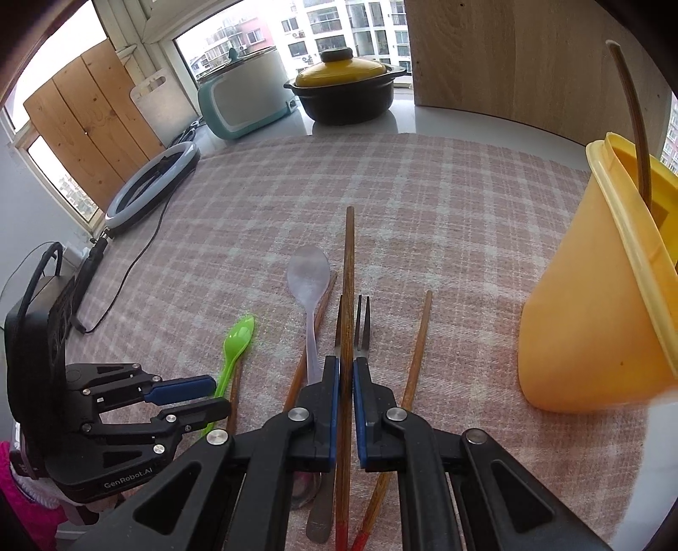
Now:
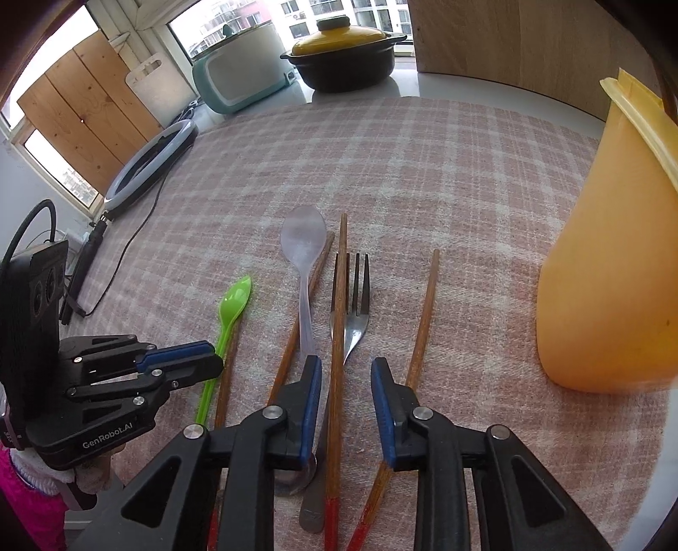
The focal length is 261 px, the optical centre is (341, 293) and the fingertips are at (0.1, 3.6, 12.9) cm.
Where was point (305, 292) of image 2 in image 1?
[311, 328]
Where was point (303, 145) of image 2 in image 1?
[305, 181]
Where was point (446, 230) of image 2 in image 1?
[439, 271]
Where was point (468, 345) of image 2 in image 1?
[456, 376]
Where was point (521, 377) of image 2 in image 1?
[504, 402]
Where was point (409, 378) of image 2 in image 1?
[403, 404]
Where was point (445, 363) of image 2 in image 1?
[436, 391]
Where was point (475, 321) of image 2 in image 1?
[463, 355]
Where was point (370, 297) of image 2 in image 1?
[370, 334]
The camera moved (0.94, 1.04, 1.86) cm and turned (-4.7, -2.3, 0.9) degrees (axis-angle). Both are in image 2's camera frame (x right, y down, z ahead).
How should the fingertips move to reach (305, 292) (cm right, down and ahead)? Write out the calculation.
Match in image 1: (311, 328)
Lens distortion: small
Corrected for the turn = (311, 328) rotated by (4.7, 2.3, -0.9) degrees = (322, 307)
Disparity in x = 322 - 305 = 17 px
Pixels from centre = 322 - 341 = -19 px
Depth = (focal length · move right - pixels from centre · move ahead) / disparity = (261 · 0.94 - (-19) · 1.86) / 17 = (245.34 - (-35.34)) / 17 = 280.68 / 17 = 16.5 cm
Right of the camera = (x - centre x) · depth / focal length = (305 - 341) · 16.5 / 261 = -2.3 cm
Down from the camera = (y - centre y) · depth / focal length = (292 - 293) · 16.5 / 261 = -0.1 cm
Offset = (right, down, depth) - fingertips = (-2.3, -0.1, 16.5) - (0.1, 3.6, 12.9) = (-2.4, -3.7, 3.6) cm
Between the fingers? no
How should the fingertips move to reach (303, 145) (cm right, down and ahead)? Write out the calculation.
Match in image 1: (305, 181)
Lens distortion: too large to triangulate
Estimated depth ≈ 24.8 cm
Right of the camera ≈ -4.1 cm
Down from the camera ≈ -16.0 cm
Offset = (right, down, depth) - fingertips = (-4.1, -16.0, 24.8) - (0.1, 3.6, 12.9) = (-4.2, -19.6, 11.9) cm
Between the fingers? no
